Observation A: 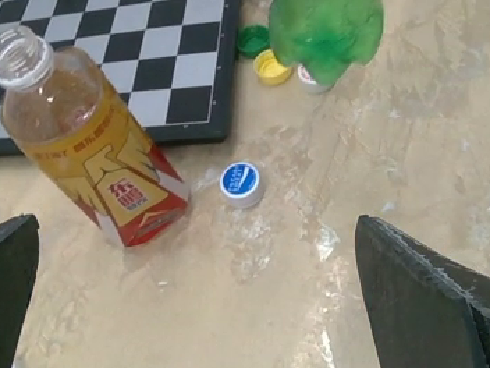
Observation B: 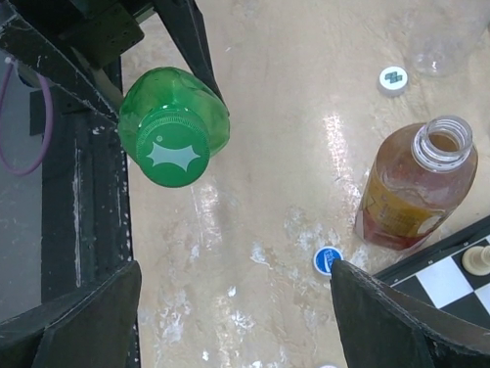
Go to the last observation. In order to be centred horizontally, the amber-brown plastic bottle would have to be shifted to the left.
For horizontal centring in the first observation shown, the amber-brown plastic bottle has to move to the right.
